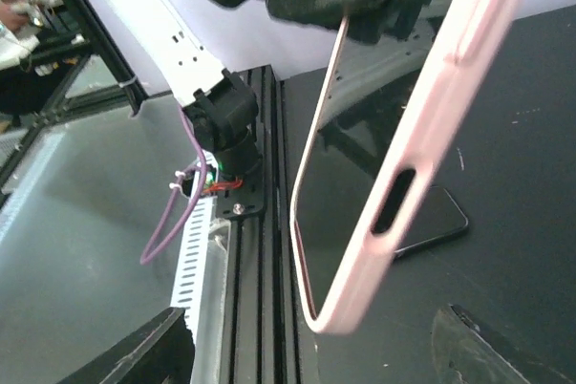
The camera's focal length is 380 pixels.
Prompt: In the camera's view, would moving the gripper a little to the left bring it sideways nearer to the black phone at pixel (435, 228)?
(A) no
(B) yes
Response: A

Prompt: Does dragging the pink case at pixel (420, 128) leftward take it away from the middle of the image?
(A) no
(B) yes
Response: A

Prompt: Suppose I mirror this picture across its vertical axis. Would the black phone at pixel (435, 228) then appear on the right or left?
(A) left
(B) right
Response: A

